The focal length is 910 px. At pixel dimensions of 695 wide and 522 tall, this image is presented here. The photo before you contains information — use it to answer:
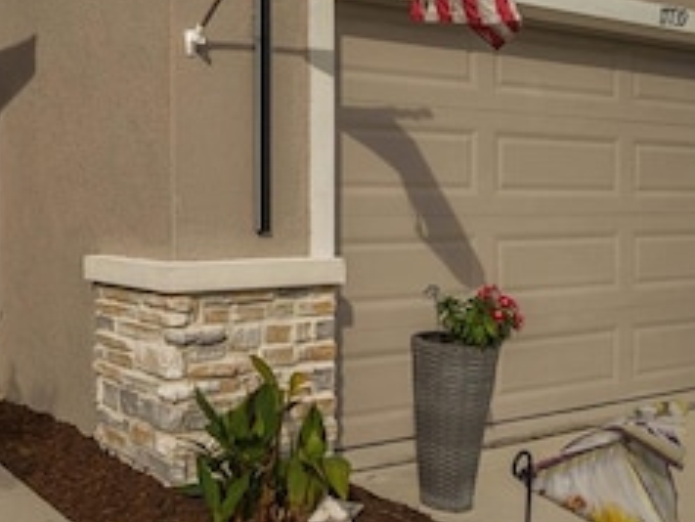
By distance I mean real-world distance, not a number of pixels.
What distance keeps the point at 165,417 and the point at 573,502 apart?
220cm

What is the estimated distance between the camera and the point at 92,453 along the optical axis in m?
4.37

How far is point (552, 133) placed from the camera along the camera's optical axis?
18.9ft

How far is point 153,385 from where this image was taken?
13.0 feet

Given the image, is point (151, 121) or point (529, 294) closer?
point (151, 121)

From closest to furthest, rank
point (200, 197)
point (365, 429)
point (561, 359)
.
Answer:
point (200, 197) → point (365, 429) → point (561, 359)

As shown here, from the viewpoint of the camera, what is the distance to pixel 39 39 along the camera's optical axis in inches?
193

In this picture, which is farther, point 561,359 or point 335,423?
point 561,359

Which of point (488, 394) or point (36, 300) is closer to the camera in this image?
point (488, 394)

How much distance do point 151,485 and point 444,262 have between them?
207 cm

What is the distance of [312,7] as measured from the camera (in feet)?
14.0

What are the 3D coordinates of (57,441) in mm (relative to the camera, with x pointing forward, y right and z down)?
(4539, -1489, 934)

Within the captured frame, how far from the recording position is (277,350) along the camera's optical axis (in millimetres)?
4204

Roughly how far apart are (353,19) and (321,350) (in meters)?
1.68

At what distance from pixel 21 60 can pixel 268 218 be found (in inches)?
82.9

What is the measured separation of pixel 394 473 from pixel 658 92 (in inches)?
128

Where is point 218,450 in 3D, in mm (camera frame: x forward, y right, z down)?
(3936, -567, 807)

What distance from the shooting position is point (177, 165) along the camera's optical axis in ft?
12.7

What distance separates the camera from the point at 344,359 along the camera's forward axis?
4.76 m

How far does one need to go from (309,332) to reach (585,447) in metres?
2.35

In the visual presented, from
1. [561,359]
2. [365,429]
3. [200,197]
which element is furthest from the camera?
[561,359]

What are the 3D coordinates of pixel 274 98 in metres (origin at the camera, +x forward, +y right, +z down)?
(4.14, -0.34, -0.74)

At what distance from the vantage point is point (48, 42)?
4.81 meters
